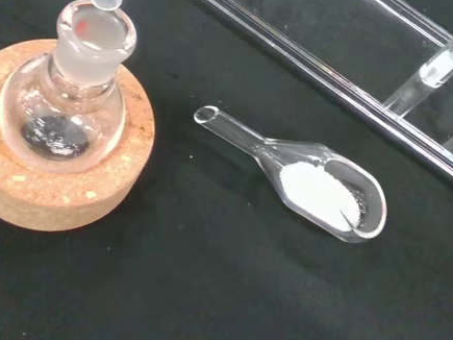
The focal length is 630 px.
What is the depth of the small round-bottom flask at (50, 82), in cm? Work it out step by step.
Actual size ≈ 4.5 cm
Edge pixels: (8, 77), (121, 93)
Size in the image = √((121 - 8)² + (93 - 77)²) = 114 px
Distance from the camera = focal length · actual size / size in the image = 630 · 4.5 / 114 = 24.9 cm
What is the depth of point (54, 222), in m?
0.26
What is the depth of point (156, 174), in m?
0.30
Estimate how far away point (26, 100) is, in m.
0.25
